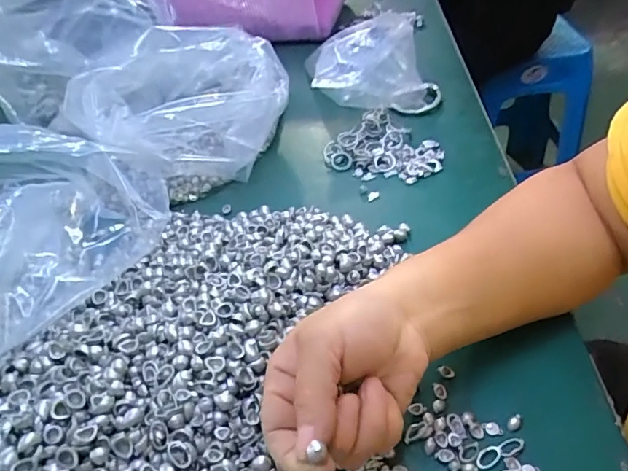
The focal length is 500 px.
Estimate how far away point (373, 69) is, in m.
0.538
